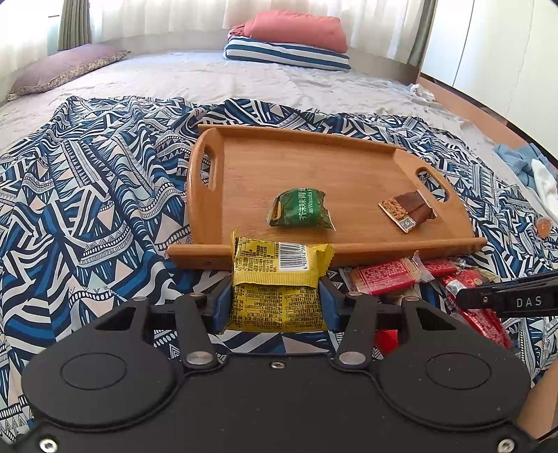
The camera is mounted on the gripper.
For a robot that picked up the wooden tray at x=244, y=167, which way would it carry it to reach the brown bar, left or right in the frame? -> Right.
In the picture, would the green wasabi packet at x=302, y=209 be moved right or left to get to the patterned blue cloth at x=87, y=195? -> Left.
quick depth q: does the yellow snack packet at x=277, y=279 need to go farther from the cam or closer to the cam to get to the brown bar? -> Farther.
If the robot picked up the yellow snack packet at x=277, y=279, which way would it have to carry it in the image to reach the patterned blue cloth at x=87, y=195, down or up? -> Up.
